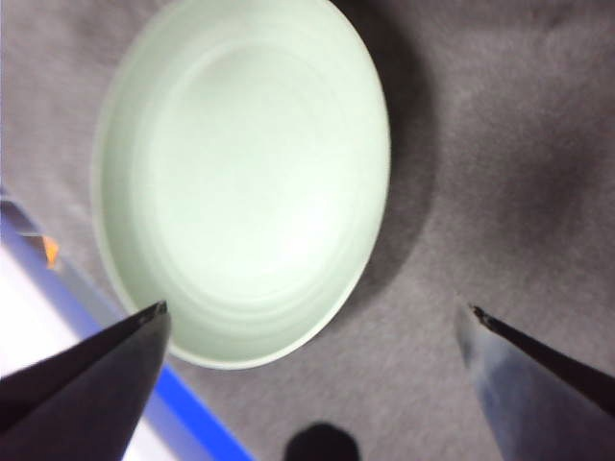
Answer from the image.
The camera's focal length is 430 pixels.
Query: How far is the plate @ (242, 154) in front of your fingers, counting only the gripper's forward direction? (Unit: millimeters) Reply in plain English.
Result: The remaining forward travel before the fingers are even with the plate @ (242, 154) is 126 mm.
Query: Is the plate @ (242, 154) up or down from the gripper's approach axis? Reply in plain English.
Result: For pointing at the plate @ (242, 154), the required vertical shift in gripper coordinates is up.
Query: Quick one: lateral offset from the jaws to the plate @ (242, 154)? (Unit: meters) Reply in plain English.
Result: The left/right displacement of the plate @ (242, 154) relative to the tool tip is 0.040 m to the left.
